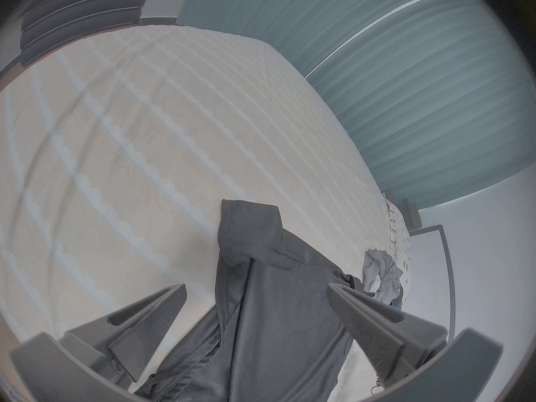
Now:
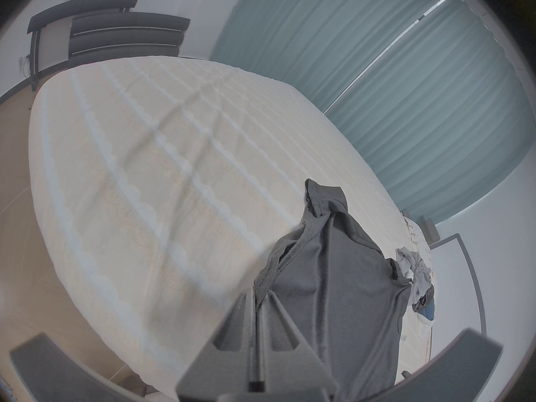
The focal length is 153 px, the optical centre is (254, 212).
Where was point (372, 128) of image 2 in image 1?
[363, 99]
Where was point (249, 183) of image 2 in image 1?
[118, 235]
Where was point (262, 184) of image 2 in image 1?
[138, 231]
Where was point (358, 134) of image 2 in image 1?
[345, 104]
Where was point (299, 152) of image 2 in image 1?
[229, 147]
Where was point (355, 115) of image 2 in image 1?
[343, 82]
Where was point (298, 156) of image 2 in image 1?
[223, 155]
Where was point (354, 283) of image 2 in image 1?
[277, 329]
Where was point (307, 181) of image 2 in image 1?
[221, 202]
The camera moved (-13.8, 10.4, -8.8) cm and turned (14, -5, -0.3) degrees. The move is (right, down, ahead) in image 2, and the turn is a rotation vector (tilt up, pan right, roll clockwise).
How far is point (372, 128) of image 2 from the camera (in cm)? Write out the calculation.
Same point in image 1: (363, 99)
Lens distortion: too large to triangulate
Depth ≈ 107.2 cm
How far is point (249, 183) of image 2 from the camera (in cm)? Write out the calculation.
Same point in image 1: (118, 235)
Lens distortion: too large to triangulate
Depth ≈ 23.1 cm
